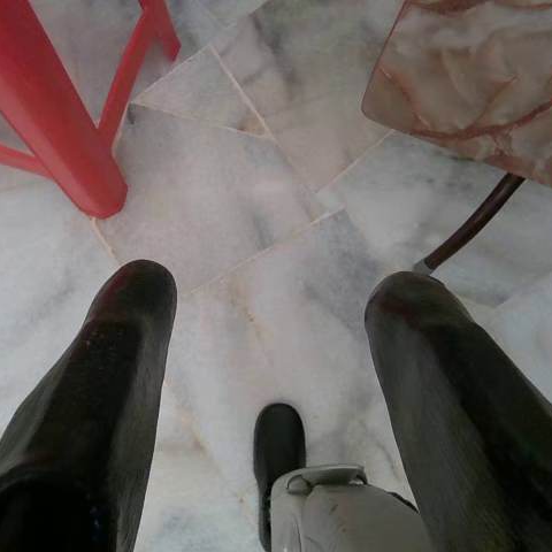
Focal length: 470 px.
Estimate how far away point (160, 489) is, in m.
0.63
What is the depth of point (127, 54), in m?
0.63
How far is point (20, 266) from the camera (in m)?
0.69
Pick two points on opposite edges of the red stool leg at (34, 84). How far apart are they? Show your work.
Real span ≈ 7.8 cm
Endpoints: (1, 113), (60, 63)
Span in the image = √((60 - 1)² + (113 - 63)²) = 77 px
